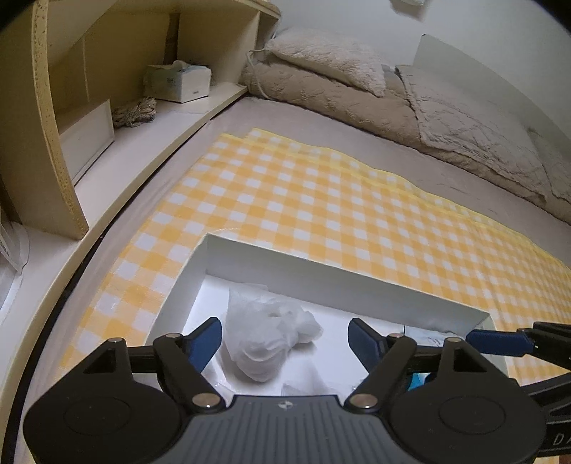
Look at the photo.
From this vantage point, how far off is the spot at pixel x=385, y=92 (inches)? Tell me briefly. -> Somewhere near 26.3 in.
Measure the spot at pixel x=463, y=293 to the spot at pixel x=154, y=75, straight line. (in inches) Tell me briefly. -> Around 30.0 in, point to point.
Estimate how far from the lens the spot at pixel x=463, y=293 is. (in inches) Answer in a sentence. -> It's about 12.7 in away.
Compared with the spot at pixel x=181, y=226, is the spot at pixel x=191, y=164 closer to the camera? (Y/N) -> N
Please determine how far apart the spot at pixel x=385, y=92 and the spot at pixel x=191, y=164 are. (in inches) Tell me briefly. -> About 26.3 in, straight-line.
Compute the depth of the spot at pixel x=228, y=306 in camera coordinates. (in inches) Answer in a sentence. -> It's about 8.2 in away.
